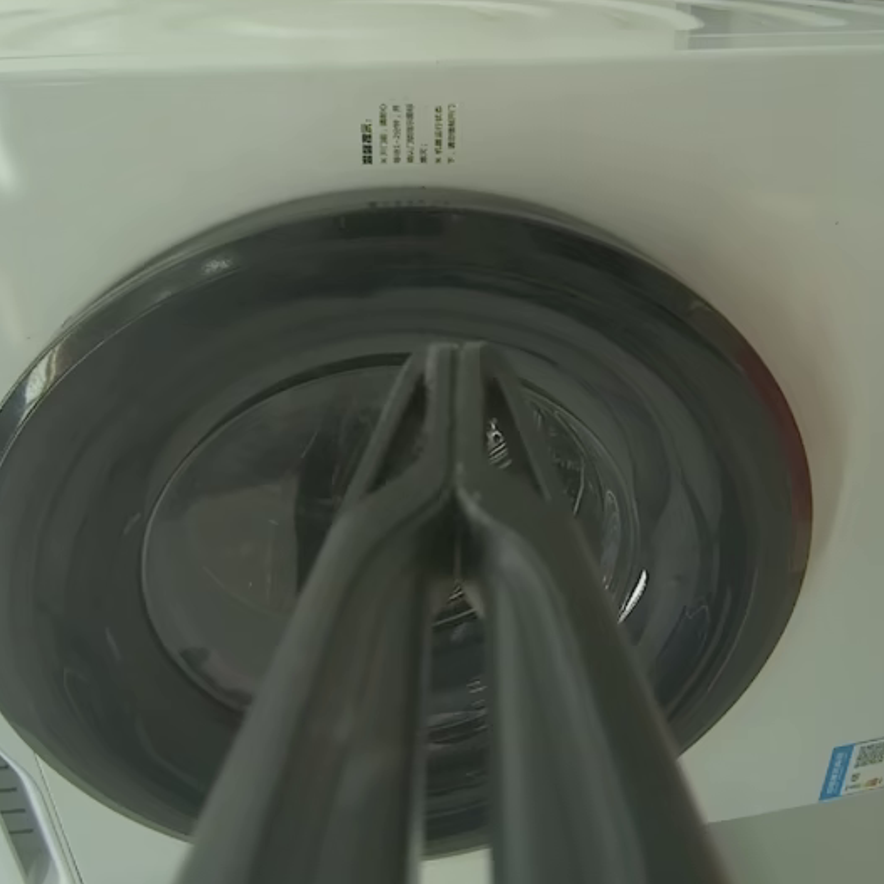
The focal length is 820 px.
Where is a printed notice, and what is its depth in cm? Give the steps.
Position in the image: (406, 130)
Opposite edges: (359, 133), (457, 133)
Size in the image = 457 − 359 = 98 px
Physical size ≈ 4.7 cm
Depth = focal length × physical size ÷ size in the image = 820 × 4.7 ÷ 98 = 39.3 cm
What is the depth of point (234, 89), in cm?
38.0
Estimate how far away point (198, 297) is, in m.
0.39
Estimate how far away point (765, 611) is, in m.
0.52
